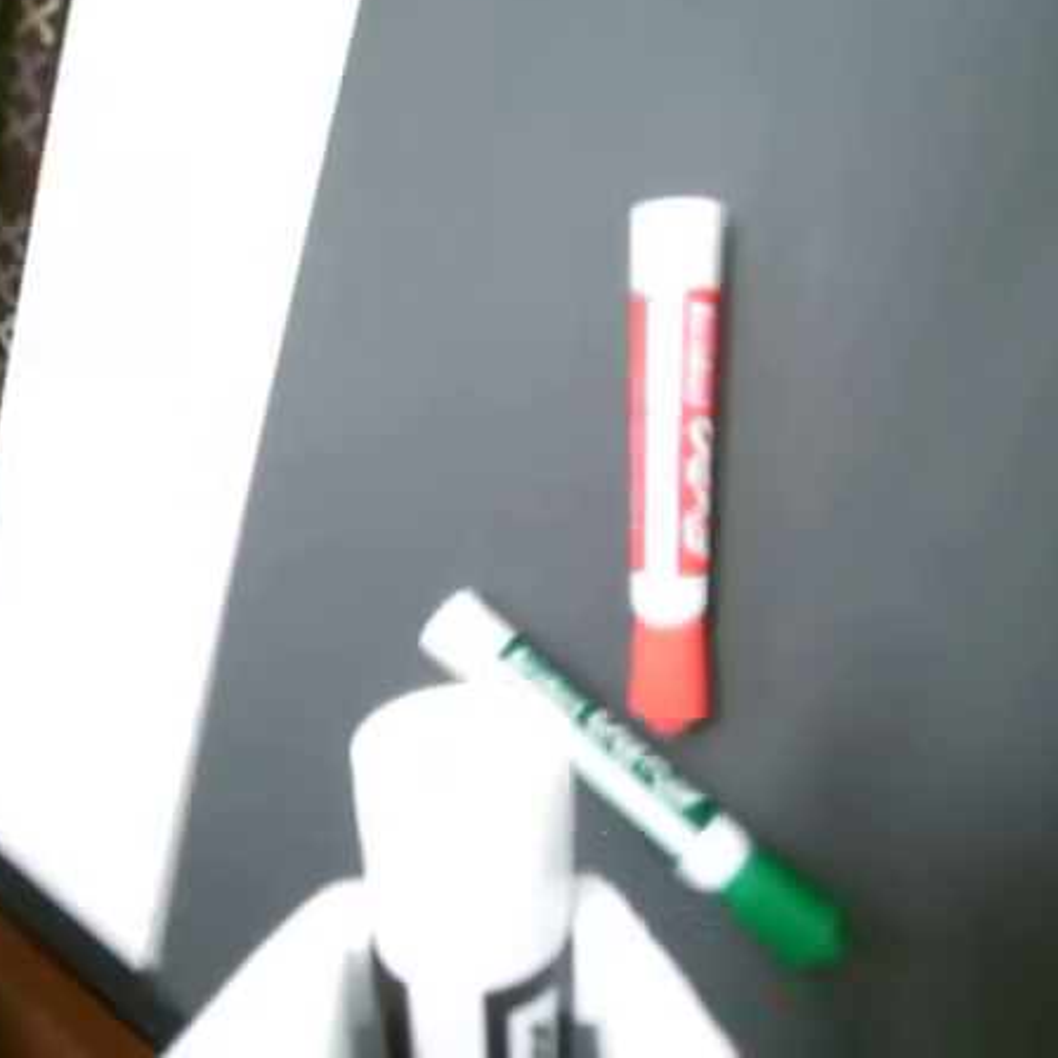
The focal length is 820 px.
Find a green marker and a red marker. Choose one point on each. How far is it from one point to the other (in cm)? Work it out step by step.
Green marker: at (712, 851), depth ≈ 19.5 cm
Red marker: at (678, 230), depth ≈ 18.3 cm
Offset across the image ≈ 14.4 cm
Depth offset = 19.5 - 18.3 = 1.2 cm
Total distance = √(offset across the image² + depth offset²) = √(14.4² + 1.2²) = 14.4 cm
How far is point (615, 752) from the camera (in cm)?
20.5
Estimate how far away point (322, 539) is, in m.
0.27
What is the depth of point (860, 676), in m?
0.20
